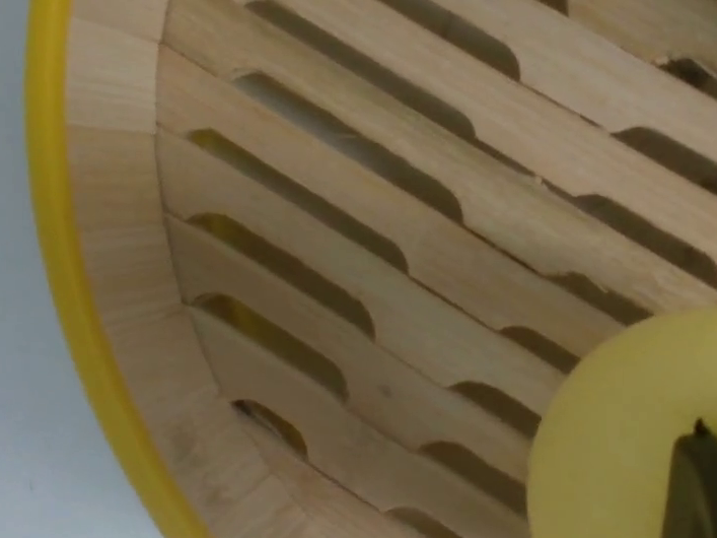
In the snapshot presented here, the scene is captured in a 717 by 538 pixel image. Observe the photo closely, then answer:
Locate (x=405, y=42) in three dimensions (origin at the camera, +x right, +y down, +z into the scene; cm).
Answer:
(0.9, -4.2, 17.0)

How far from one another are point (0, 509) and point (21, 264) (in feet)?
0.213

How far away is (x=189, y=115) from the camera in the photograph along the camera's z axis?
7.26 inches

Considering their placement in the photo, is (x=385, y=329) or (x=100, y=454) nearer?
(x=385, y=329)

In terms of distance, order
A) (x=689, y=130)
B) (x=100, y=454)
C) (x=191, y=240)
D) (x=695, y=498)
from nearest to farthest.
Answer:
(x=695, y=498) → (x=689, y=130) → (x=191, y=240) → (x=100, y=454)

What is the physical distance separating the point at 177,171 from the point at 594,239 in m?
0.083

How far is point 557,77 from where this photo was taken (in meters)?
0.163

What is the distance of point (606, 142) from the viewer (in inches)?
6.35

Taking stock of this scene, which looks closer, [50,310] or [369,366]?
[369,366]

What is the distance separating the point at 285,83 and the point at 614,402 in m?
0.092

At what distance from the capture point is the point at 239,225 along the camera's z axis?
184 mm

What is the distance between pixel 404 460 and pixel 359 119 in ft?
0.215

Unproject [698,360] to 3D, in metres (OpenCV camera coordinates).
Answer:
(0.044, 0.012, 0.117)

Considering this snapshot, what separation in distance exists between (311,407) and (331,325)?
0.055 ft

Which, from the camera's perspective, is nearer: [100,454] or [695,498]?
[695,498]

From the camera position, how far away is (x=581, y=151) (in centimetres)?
16.3

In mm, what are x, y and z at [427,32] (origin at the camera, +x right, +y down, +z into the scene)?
(13, -43, 169)

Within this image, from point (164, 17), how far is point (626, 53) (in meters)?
0.088

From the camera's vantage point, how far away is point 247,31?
0.179 meters

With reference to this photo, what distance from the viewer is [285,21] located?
0.586 feet

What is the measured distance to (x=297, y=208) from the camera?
0.589 feet

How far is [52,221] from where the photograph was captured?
0.174 meters

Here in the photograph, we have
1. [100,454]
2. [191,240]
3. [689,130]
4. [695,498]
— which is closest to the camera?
[695,498]
